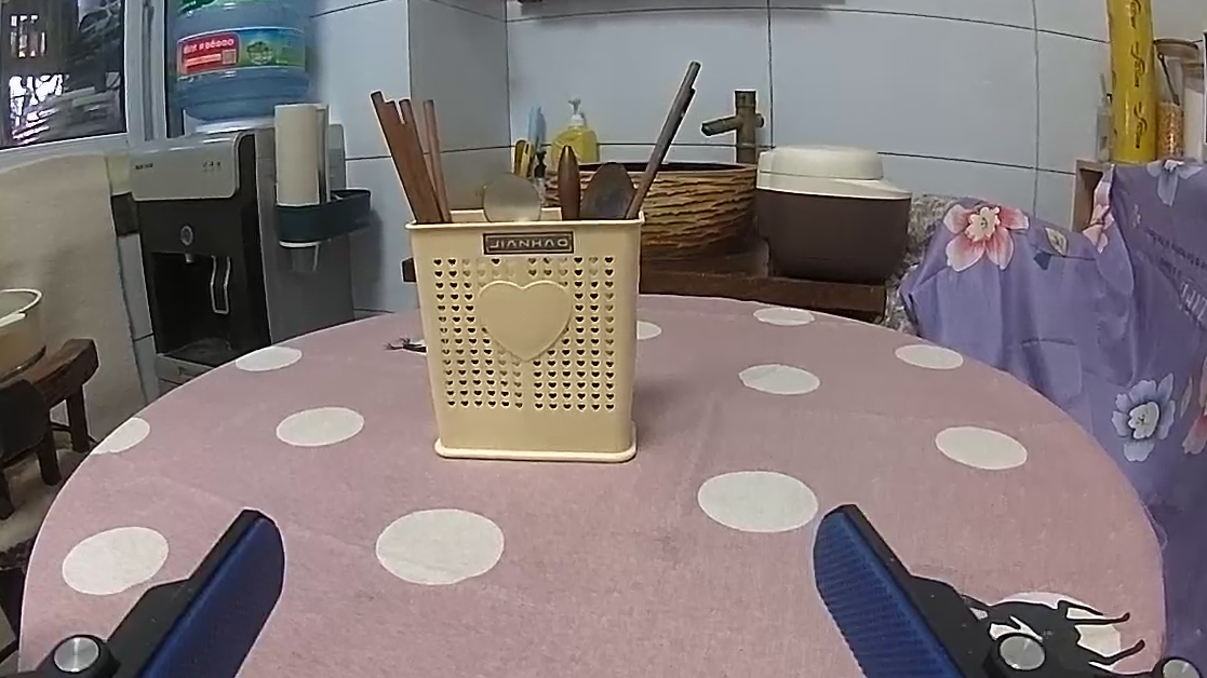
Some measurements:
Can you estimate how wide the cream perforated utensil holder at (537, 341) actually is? 13.1 cm
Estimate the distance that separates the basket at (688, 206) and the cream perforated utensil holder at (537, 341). 66.0 cm
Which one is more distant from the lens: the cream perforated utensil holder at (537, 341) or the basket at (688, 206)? the basket
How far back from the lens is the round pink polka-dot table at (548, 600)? 28.9 cm
